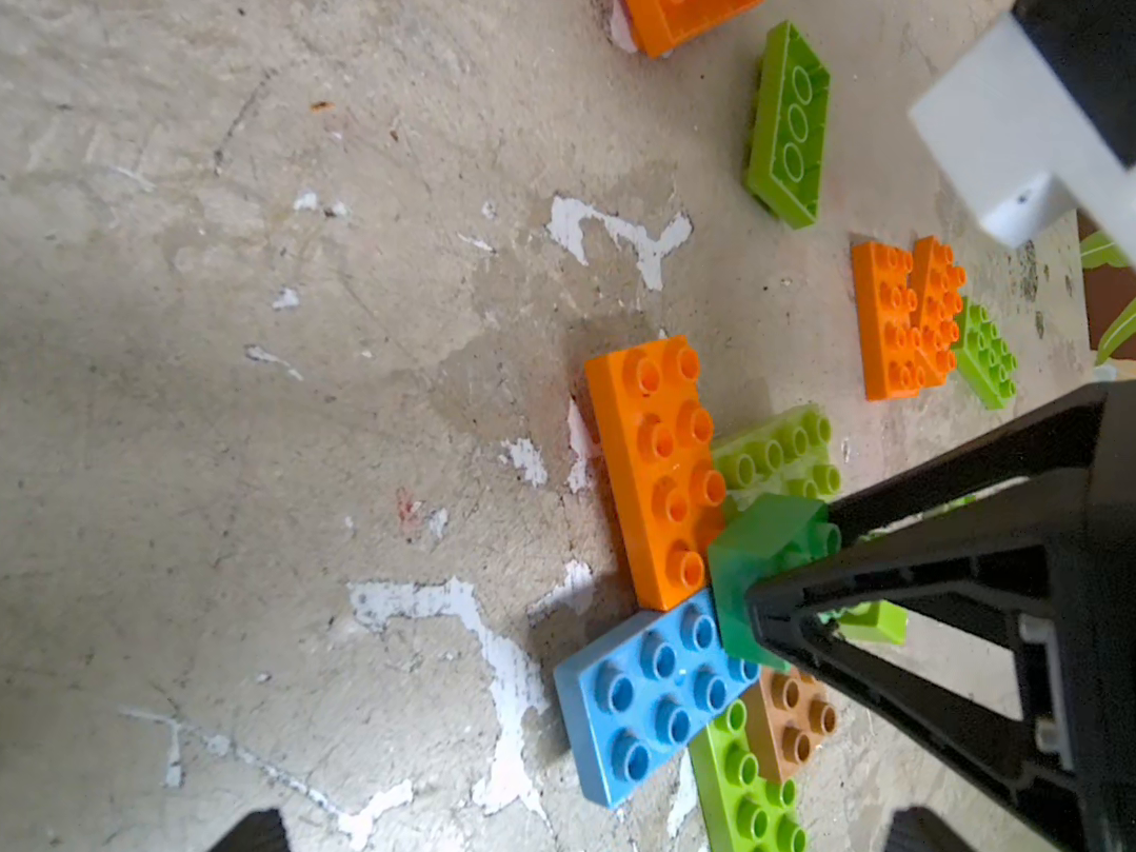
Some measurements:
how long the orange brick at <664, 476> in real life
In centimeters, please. 6.1
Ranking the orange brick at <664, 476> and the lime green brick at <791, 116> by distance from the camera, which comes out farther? lime green brick
